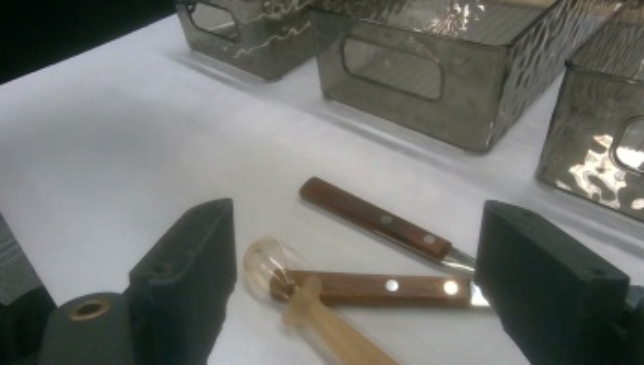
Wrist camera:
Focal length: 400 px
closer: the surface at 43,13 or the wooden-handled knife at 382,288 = The wooden-handled knife at 382,288
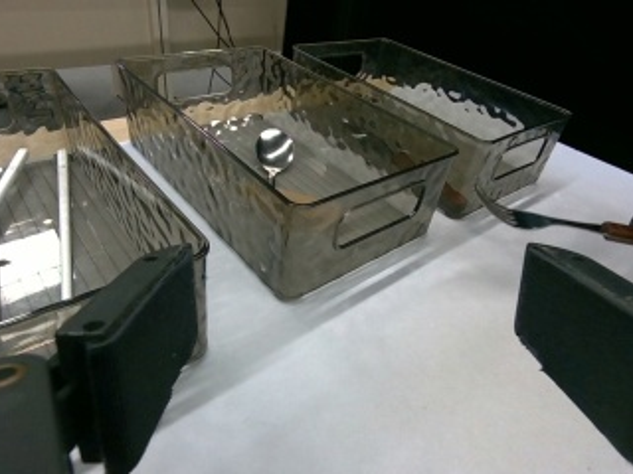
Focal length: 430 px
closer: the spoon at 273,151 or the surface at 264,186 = The surface at 264,186
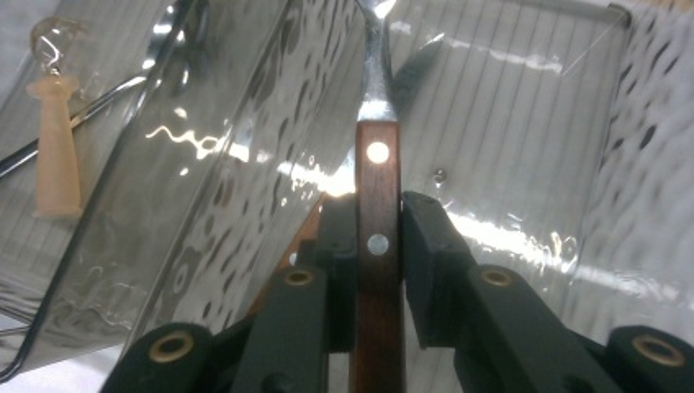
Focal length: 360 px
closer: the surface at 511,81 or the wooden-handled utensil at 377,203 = The wooden-handled utensil at 377,203
